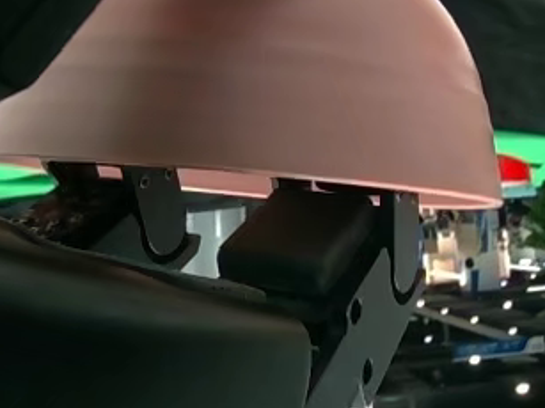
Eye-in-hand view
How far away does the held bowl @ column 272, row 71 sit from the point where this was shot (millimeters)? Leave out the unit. 112
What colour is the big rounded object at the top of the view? Pale pink
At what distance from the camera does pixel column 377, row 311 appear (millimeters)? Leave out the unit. 126
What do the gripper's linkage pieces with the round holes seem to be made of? Dark metal or hard plastic
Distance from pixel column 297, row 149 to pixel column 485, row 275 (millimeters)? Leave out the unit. 8218
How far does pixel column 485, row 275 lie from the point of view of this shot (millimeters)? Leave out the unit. 7920
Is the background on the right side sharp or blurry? Somewhat blurry
